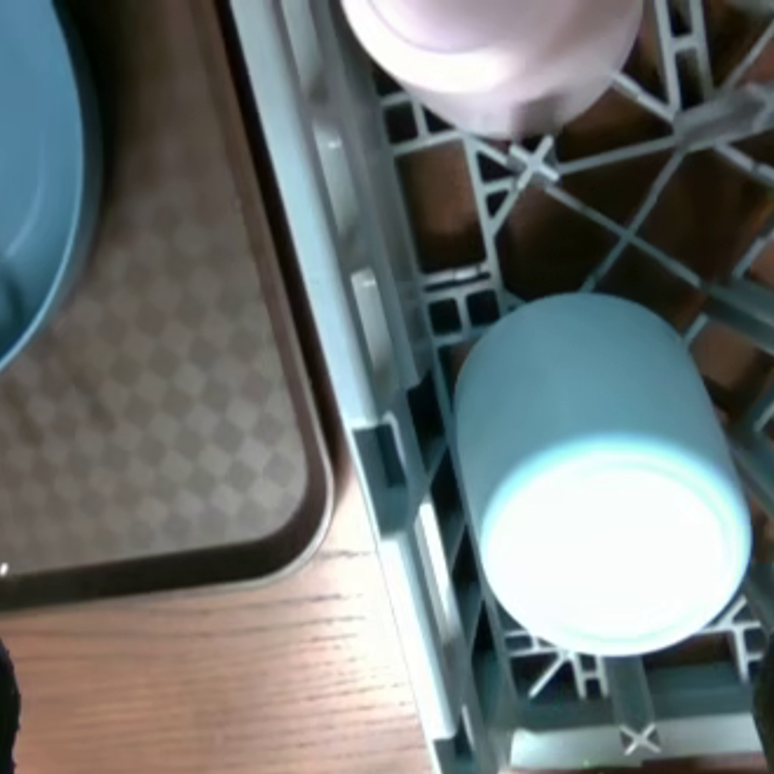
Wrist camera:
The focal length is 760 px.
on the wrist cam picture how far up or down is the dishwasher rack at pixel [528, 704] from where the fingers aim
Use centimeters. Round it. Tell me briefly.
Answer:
Target offset 16 centimetres down.
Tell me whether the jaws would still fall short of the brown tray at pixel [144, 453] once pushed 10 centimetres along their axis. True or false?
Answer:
true
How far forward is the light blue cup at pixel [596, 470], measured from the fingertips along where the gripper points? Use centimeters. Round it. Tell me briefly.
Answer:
Looks like 8 centimetres.
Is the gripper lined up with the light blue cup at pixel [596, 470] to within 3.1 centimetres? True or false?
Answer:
false
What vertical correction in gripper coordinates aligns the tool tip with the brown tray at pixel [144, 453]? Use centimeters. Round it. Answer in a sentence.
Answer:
Shift 7 centimetres down.
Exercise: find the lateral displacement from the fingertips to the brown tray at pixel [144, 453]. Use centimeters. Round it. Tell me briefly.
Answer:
Roughly 10 centimetres to the left.
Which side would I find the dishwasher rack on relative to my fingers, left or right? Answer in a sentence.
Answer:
I'd say right.
